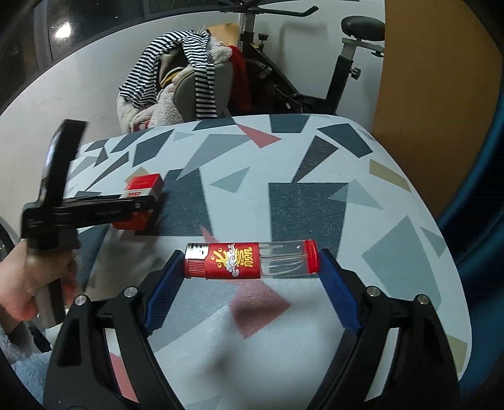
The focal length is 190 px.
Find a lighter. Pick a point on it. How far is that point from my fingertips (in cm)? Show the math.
Where the fingertips would meet: pixel (253, 255), depth ≈ 12.9 cm
Lighter: pixel (252, 260), depth ≈ 10.1 cm
Forward = object depth − fingertip depth = 10.1 − 12.9 = -2.8 cm
Right of the fingertips ≈ -0.1 cm
Down from the fingertips ≈ -0.5 cm
Distance = √(forward² + right² + down²) = √((-2.8)² + (-0.1)² + (-0.5)²) = 2.8 cm
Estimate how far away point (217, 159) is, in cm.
33.7
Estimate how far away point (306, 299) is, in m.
0.164
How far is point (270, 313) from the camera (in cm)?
15.8
